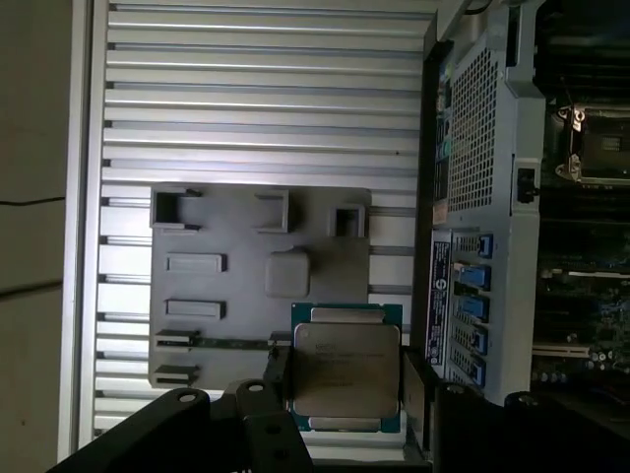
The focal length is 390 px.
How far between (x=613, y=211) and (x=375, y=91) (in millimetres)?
257

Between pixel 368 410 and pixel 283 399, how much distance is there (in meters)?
0.049

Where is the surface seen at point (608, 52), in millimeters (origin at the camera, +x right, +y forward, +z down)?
(278, 366, -179)

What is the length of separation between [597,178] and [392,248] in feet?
0.670

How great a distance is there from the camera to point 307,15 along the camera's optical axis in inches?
15.44

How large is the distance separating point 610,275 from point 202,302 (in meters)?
0.353

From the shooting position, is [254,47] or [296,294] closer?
[296,294]

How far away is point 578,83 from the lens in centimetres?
36.7

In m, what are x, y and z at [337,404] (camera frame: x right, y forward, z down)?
(0.009, 0.156, 0.066)

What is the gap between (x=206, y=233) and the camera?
390 millimetres

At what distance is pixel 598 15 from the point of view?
0.327 meters

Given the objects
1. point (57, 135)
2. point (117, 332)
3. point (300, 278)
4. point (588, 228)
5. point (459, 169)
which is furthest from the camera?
point (57, 135)

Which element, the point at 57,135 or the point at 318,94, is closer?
the point at 318,94

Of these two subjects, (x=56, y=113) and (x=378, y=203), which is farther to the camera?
(x=56, y=113)

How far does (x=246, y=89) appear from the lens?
395mm

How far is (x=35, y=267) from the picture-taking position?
1.229 meters

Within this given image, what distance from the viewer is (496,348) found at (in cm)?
23.1

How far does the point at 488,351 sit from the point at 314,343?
0.460ft

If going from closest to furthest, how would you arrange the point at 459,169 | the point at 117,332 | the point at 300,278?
1. the point at 300,278
2. the point at 459,169
3. the point at 117,332

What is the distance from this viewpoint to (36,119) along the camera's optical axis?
122.3 centimetres

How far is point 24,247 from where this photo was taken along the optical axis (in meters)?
1.228

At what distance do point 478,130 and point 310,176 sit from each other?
0.562 ft

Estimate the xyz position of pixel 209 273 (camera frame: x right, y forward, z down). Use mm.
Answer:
(-107, 388, 32)
